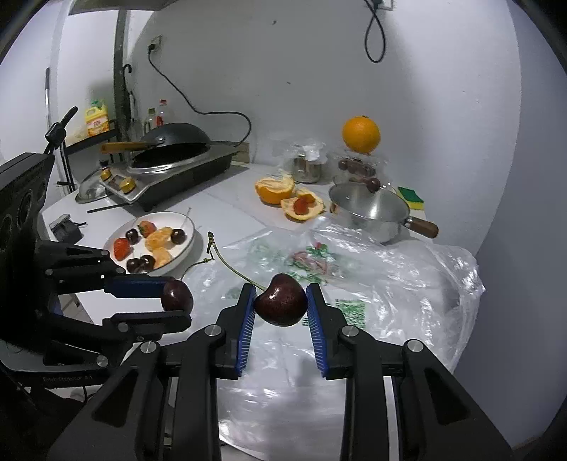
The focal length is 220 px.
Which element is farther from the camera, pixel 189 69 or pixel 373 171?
pixel 189 69

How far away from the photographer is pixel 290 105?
24.52 inches

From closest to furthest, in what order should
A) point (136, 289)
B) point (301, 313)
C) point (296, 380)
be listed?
1. point (301, 313)
2. point (136, 289)
3. point (296, 380)

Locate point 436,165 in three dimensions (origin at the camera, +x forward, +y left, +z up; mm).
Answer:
(512, -468, 201)

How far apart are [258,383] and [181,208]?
1.418 feet

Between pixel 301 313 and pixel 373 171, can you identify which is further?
pixel 373 171

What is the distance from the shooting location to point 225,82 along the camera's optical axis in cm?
66.1

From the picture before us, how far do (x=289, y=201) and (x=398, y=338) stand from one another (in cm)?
34.9

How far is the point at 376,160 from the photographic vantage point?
0.48 meters

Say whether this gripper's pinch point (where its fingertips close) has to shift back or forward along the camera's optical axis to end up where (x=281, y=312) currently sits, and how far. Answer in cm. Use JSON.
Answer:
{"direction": "back", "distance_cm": 2.1}

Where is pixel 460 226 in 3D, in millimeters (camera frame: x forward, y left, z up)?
(550, -607, 20)

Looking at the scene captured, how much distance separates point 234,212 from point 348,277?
0.971 feet

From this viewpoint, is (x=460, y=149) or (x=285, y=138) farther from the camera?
(x=285, y=138)

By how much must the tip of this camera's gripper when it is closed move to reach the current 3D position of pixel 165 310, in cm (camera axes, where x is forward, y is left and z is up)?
(0.6, 8.4, -2.0)

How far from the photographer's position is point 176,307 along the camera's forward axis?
0.13 metres

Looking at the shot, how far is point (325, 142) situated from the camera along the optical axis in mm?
643

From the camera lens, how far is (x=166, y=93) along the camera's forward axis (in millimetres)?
781

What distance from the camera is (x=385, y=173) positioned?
60.5cm

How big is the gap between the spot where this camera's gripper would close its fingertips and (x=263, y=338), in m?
0.14

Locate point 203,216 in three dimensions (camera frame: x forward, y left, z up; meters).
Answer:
(0.464, 0.170, 0.035)

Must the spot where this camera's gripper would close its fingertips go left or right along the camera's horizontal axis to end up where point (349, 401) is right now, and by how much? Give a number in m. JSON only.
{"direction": "right", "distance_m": 0.019}

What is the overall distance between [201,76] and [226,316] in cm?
94.1

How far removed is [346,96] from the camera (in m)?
0.54

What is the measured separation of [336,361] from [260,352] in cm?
18.5

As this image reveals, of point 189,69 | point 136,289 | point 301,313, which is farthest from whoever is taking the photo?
point 189,69

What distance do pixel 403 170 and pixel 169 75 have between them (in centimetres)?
105.8

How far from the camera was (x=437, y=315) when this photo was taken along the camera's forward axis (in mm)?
193
